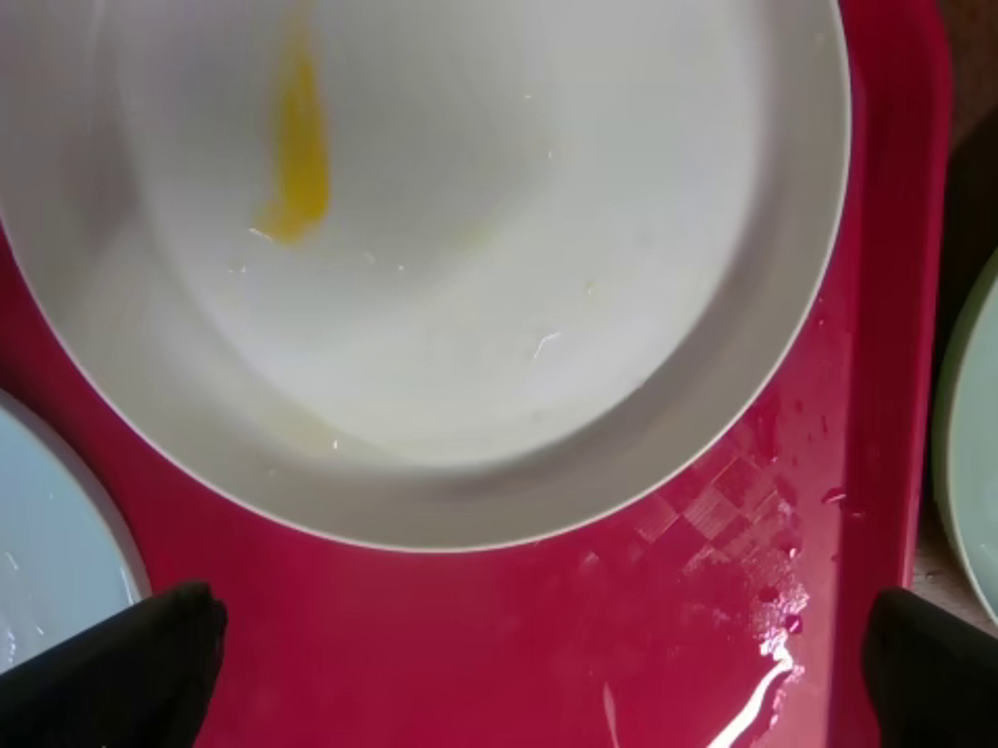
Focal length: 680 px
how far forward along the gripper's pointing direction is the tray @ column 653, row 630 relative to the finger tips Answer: 79 millimetres
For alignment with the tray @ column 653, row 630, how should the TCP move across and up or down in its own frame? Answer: right 34 millimetres, down 83 millimetres
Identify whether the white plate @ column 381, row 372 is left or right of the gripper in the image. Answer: left
